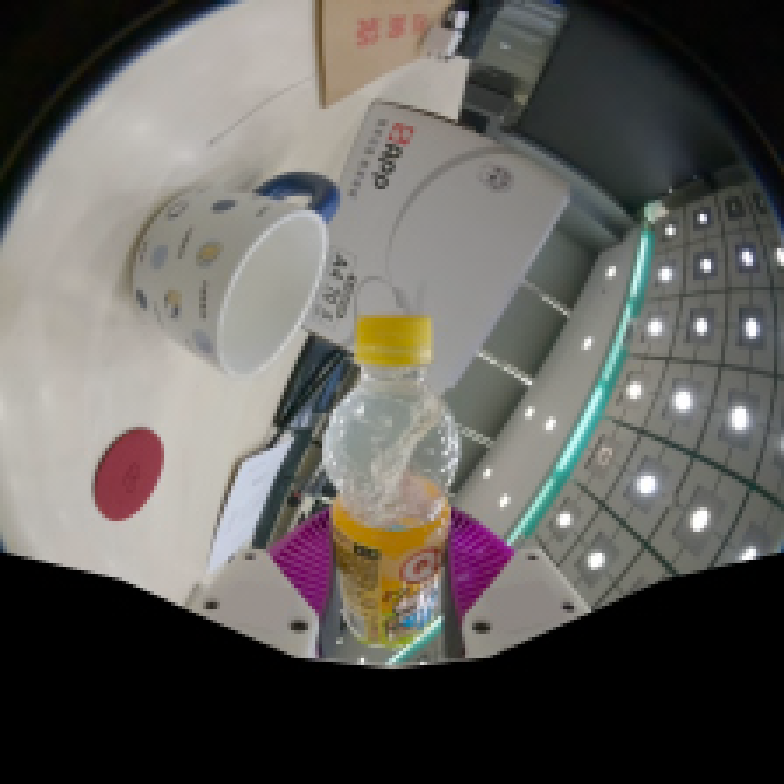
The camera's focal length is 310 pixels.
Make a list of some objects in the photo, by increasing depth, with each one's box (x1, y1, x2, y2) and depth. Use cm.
- white mug: [133, 172, 340, 378], 9.9 cm
- white paper box: [304, 102, 570, 392], 26.9 cm
- white paper sheet: [206, 441, 290, 574], 48.9 cm

